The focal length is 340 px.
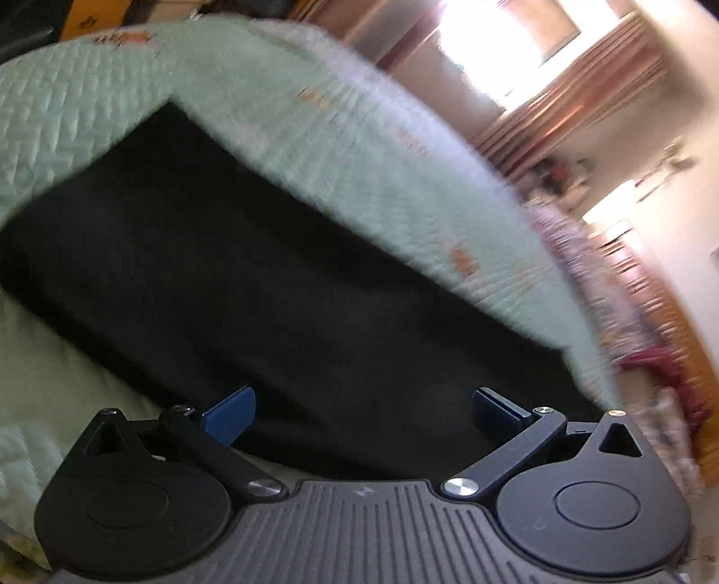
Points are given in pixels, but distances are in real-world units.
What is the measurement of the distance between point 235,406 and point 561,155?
119.46 inches

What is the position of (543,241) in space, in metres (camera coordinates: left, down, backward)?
(-0.855, -0.318, -1.438)

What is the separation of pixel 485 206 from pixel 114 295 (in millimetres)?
904

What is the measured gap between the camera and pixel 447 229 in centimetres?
51.3

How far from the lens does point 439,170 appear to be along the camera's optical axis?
2.416 ft

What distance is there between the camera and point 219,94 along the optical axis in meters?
0.298

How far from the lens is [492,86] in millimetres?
2057

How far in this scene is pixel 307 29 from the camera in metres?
0.977

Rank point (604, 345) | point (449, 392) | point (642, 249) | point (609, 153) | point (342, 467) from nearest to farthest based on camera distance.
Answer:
point (342, 467) < point (449, 392) < point (604, 345) < point (642, 249) < point (609, 153)

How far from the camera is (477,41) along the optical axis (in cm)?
181.0

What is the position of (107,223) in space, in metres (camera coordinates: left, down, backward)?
(0.133, -0.044, -0.131)

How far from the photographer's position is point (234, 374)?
0.151 meters

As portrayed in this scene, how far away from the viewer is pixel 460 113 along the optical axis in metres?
2.189

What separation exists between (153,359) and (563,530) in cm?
15.4

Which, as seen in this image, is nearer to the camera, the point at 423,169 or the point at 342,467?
the point at 342,467

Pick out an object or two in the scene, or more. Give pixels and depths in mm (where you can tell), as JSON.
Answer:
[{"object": "pale green quilted bedspread", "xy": [81, 117]}, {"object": "black garment", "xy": [251, 270], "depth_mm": 188}]

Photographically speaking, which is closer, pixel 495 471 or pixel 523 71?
pixel 495 471

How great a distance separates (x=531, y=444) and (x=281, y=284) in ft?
0.537
